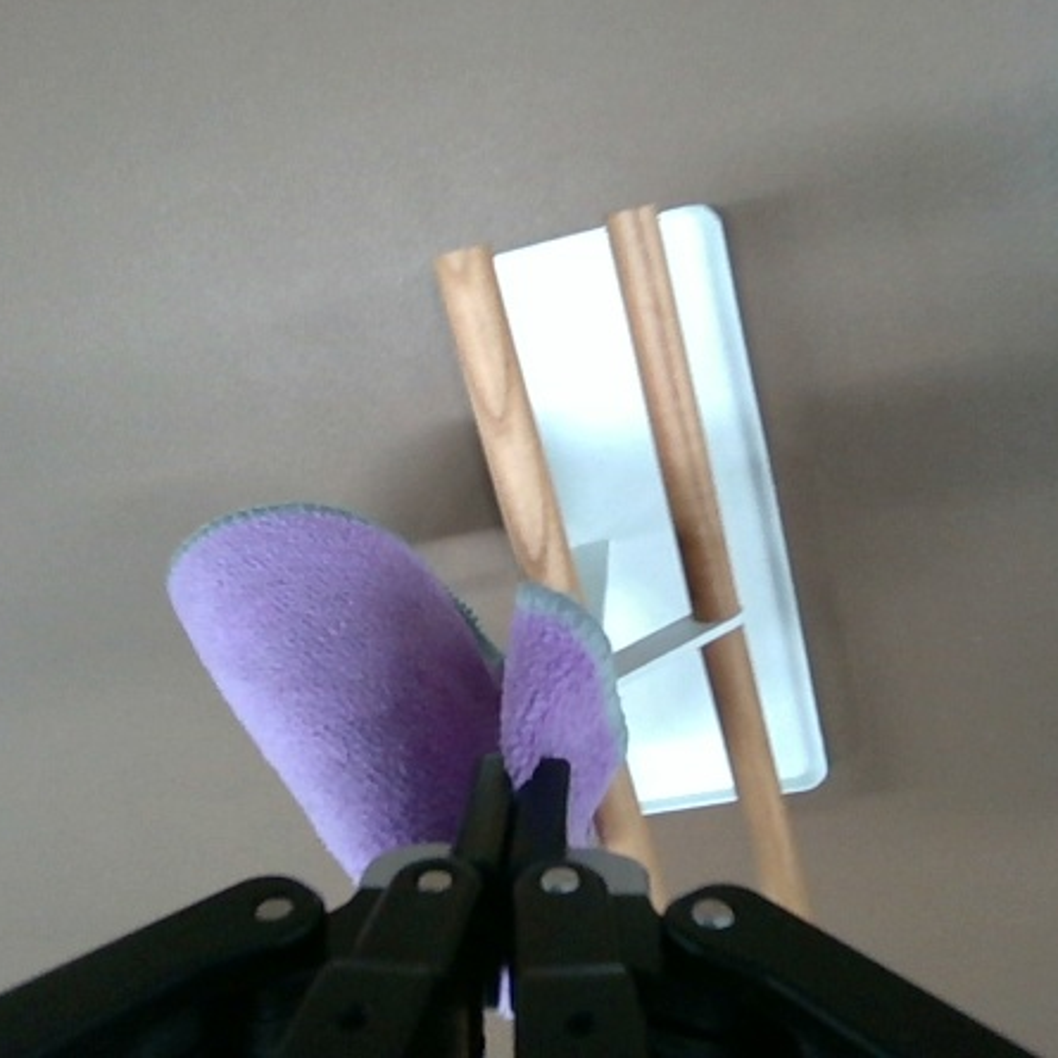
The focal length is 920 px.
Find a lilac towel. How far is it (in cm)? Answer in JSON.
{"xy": [345, 688], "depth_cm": 17.9}
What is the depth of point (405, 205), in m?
0.346
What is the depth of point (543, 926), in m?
0.110
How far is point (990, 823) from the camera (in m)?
0.391
